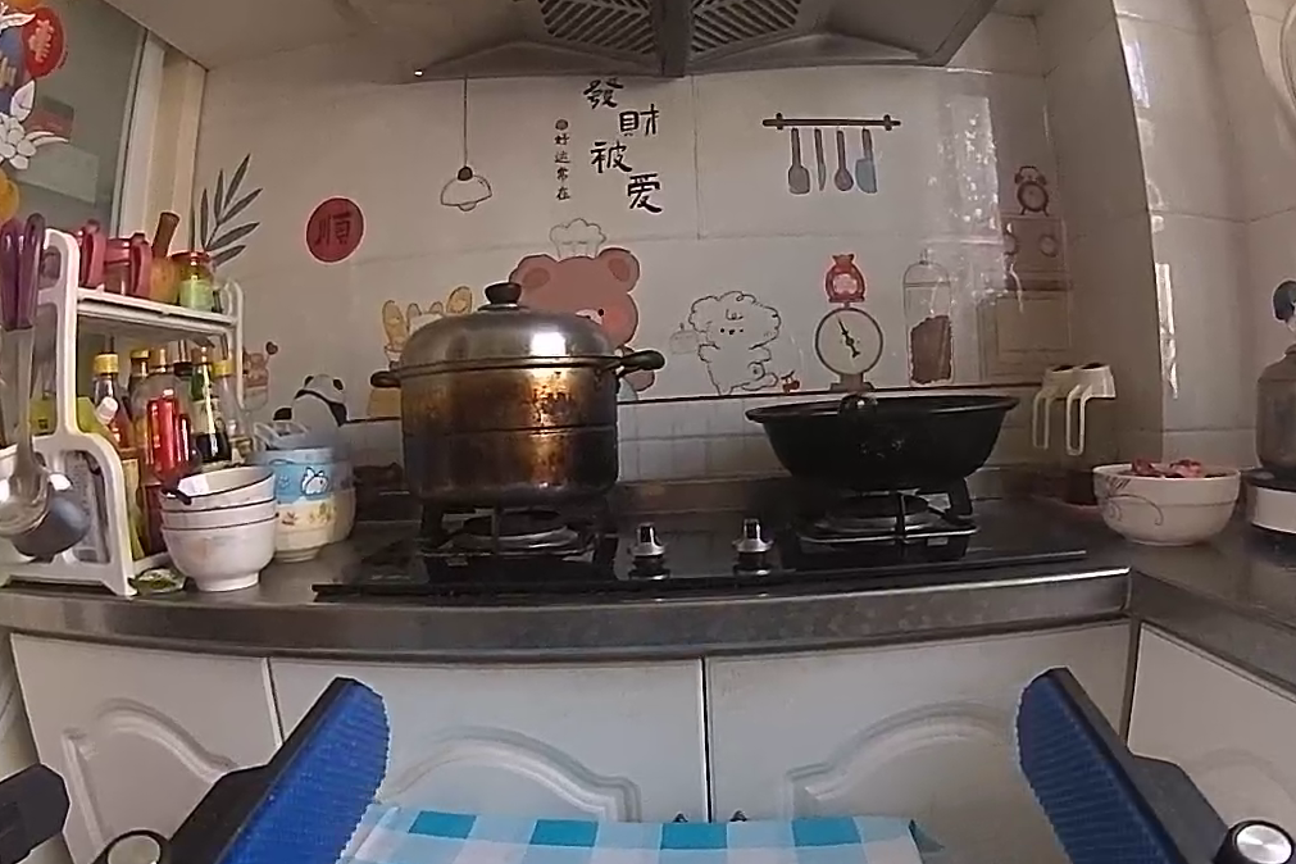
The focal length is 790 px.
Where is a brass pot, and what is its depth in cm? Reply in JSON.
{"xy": [508, 409], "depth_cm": 78.7}
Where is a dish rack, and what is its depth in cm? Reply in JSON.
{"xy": [101, 560], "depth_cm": 63.1}
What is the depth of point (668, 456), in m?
1.165
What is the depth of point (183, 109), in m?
1.045
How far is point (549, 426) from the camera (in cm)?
80.6
